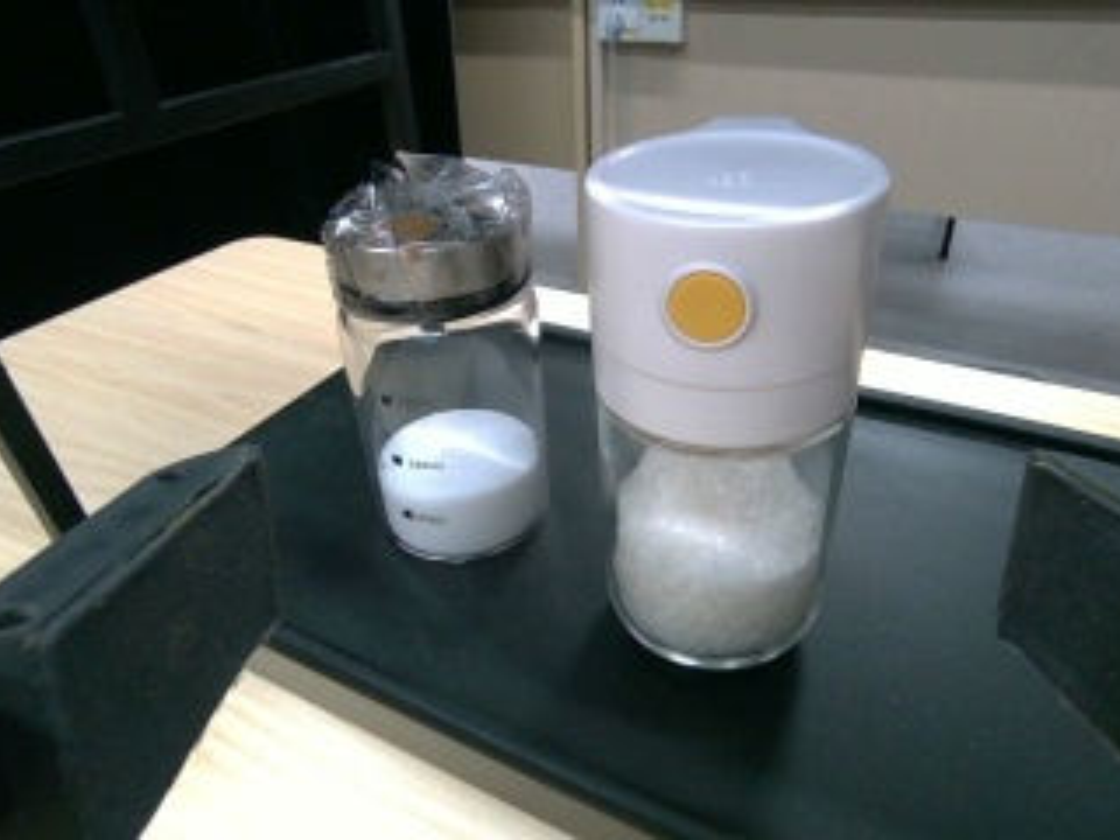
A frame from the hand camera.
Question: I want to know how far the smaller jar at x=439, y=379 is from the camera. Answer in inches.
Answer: Approx. 8.1 in

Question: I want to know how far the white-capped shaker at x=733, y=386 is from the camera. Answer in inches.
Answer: Approx. 5.8 in

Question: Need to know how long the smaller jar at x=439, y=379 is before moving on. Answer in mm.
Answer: Approx. 127 mm

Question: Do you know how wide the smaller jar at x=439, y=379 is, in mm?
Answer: Approx. 55 mm

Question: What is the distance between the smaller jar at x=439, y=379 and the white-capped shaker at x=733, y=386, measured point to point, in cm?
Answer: Approx. 8.9 cm

